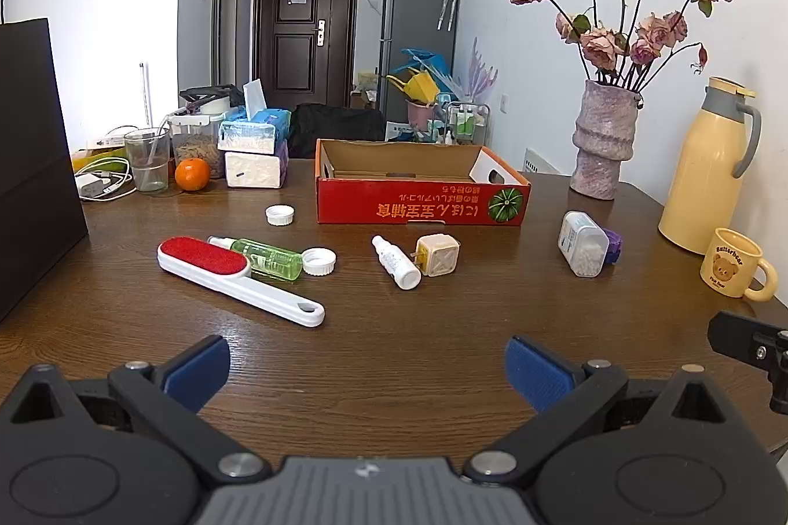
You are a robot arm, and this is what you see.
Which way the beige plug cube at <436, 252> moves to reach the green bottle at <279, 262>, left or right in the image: left.
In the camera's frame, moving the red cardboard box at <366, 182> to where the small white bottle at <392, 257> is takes 3.1 centimeters right, 10.0 centimeters down and 9.9 centimeters back.
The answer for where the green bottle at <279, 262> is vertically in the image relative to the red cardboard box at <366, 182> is down.
